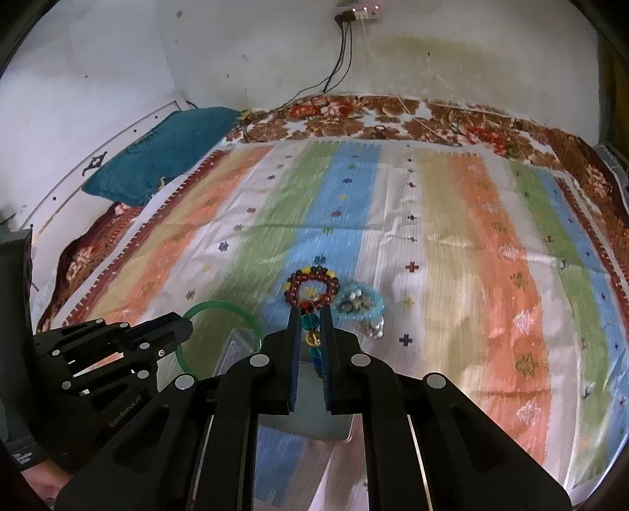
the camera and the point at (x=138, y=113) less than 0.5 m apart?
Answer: no
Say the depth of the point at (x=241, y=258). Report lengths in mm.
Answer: 411 mm
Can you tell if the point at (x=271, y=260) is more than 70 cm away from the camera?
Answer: no
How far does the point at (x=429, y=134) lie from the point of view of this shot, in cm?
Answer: 63.6 cm
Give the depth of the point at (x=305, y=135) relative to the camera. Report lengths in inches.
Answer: 29.5 in
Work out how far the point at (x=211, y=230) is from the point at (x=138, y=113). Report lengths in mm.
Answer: 930 mm
